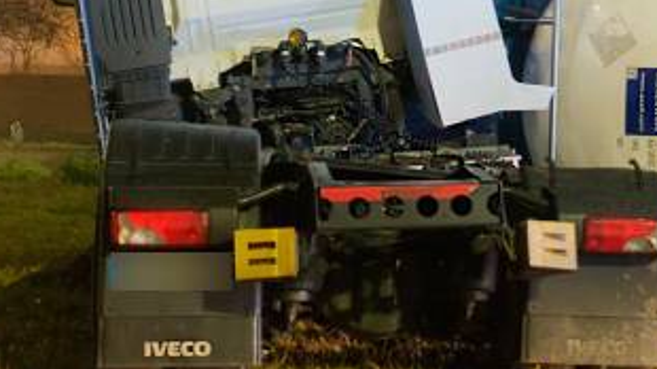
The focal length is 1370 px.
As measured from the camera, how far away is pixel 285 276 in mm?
4850

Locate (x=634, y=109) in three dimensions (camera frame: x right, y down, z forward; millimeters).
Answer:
(1764, -430, 7746)

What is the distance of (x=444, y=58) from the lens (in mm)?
7001

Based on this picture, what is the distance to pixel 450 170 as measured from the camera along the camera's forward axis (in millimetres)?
5526

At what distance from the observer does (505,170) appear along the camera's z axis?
5.80 metres

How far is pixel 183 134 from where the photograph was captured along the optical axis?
5.30 meters

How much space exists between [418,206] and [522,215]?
527mm

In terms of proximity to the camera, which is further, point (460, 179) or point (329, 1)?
point (329, 1)

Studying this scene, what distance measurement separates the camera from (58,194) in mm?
15170

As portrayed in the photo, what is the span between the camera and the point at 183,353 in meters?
5.07

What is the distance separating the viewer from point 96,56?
715 cm

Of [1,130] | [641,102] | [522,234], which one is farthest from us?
[1,130]

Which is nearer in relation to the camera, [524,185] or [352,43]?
[524,185]

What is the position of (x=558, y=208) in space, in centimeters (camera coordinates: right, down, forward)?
(87, 10, 513)

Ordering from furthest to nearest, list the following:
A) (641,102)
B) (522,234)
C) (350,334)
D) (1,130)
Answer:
1. (1,130)
2. (641,102)
3. (350,334)
4. (522,234)

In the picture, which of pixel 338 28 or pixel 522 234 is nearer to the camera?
pixel 522 234

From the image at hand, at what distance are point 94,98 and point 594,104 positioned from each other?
2.83 m

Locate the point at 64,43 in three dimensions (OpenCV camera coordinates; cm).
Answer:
(-505, -274, 2720)

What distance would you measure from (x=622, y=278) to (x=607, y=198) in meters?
0.31

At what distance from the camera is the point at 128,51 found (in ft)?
23.3

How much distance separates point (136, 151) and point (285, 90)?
1.86 m

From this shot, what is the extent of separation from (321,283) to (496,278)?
27.7 inches

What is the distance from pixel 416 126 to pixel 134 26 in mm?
1527
